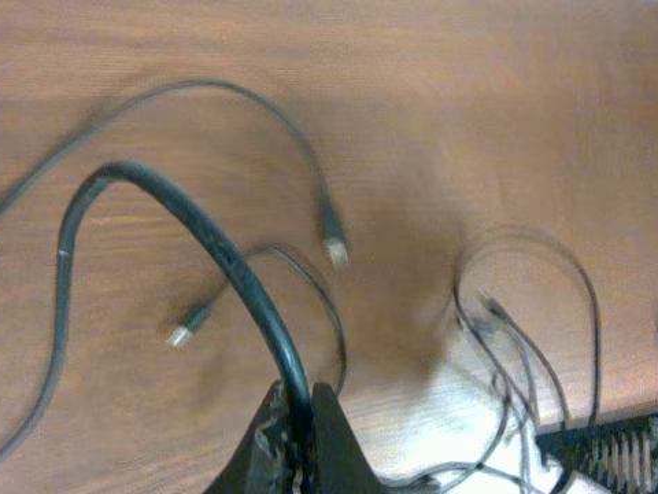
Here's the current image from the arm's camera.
What's the camera depth reading for the spot at pixel [143, 437]?
=> Around 0.271 m.
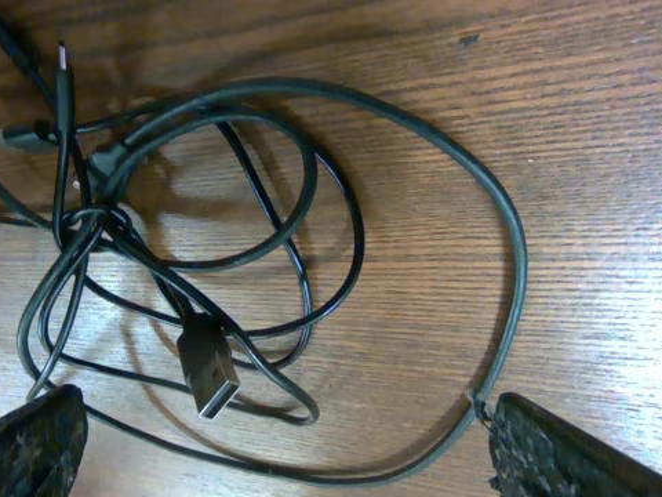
What's the camera depth reading for the spot at pixel [402, 246]?
=> Around 0.151 m.
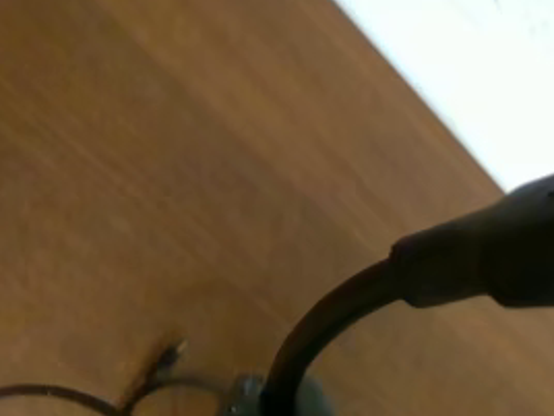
What's the camera depth reading for the spot at pixel [348, 385]?
=> Around 0.464 m.
